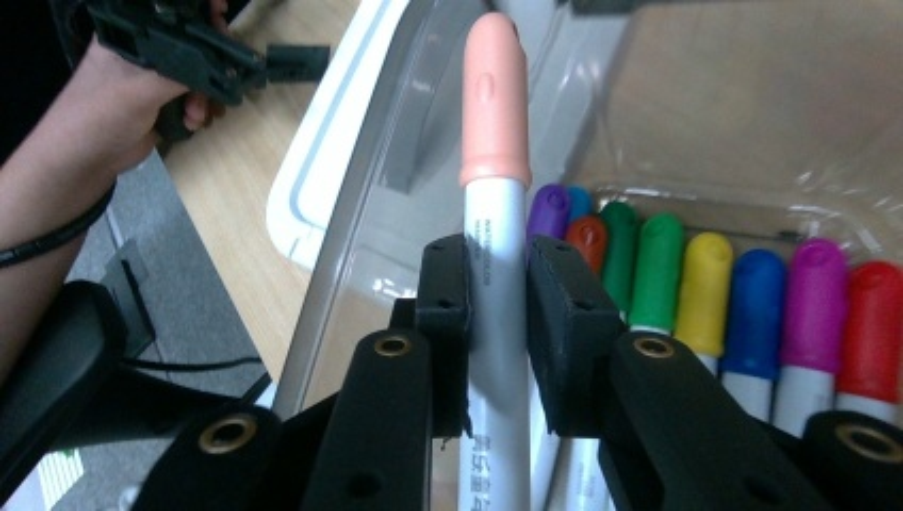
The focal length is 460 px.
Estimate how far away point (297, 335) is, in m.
0.100
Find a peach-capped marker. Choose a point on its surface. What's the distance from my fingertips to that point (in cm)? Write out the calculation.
Where the fingertips would meet: pixel (487, 282), depth ~ 11.2 cm
Peach-capped marker: pixel (493, 473), depth ~ 8.8 cm
Ahead = object depth - fingertip depth = 8.8 - 11.2 = -2.4 cm
Right of the fingertips ~ -0.1 cm
Down from the fingertips ~ 3.5 cm
Straight-line distance = sqrt(ahead**2 + right**2 + down**2) = sqrt((-2.4)**2 + (-0.1)**2 + 3.5**2) = 4.2 cm
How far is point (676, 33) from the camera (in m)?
0.224
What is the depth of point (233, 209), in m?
0.316
